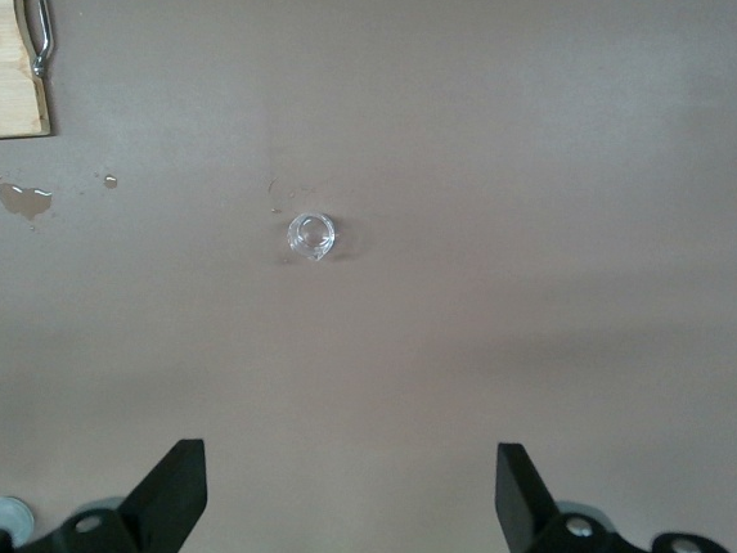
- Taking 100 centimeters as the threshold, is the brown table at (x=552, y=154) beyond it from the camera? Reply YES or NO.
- NO.
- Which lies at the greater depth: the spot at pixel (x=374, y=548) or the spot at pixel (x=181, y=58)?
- The spot at pixel (x=374, y=548).
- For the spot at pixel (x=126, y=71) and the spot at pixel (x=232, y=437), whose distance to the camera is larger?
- The spot at pixel (x=232, y=437).
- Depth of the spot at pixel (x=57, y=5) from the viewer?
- About 53.9 centimeters.
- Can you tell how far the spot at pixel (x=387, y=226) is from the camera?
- About 58.6 centimeters.
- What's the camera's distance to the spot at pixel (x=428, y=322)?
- About 60.9 centimeters.
